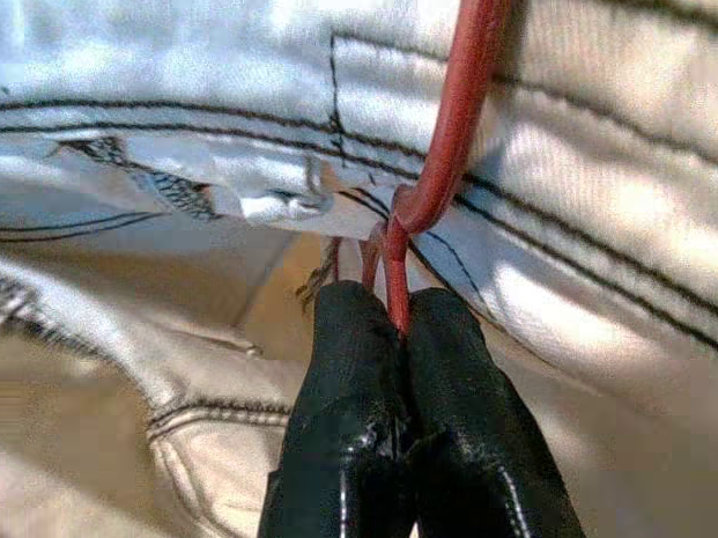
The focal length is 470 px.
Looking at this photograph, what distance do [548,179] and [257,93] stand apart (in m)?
0.050

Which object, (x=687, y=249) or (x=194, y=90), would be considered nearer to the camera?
(x=687, y=249)

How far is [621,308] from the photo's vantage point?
0.077 meters

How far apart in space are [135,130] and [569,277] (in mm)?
92

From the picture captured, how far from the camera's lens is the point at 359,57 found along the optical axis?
69mm

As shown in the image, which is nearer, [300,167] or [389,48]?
[389,48]

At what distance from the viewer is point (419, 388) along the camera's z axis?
70 millimetres

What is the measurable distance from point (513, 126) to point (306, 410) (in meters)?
0.048

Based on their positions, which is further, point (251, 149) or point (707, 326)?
point (251, 149)

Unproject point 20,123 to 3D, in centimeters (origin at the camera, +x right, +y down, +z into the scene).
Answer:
(-8.1, -3.5, 11.3)

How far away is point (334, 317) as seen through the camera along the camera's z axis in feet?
0.260

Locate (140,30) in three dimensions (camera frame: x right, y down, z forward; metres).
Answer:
(-0.038, -0.042, 0.082)

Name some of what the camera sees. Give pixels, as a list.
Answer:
- red hanger (450, 117)

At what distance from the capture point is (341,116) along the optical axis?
7.8 cm

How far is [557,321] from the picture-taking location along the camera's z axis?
0.094 metres

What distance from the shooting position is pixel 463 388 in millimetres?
66

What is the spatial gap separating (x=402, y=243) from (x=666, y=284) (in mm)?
42

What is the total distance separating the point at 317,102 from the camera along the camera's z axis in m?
0.078
